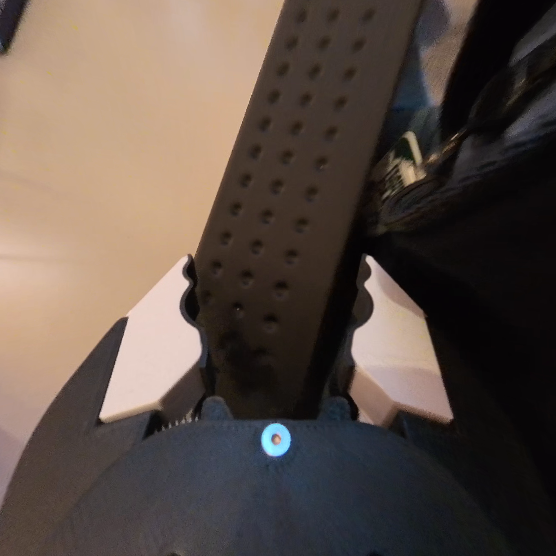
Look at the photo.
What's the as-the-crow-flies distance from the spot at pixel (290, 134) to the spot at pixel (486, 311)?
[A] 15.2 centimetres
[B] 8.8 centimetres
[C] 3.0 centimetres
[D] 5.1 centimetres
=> A
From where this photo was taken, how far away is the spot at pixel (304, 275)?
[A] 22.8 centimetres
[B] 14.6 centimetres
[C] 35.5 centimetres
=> B
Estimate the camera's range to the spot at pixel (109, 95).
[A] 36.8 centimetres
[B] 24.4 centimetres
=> B
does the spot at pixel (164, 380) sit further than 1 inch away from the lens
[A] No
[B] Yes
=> B
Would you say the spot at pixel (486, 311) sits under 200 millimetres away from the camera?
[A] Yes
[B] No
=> A
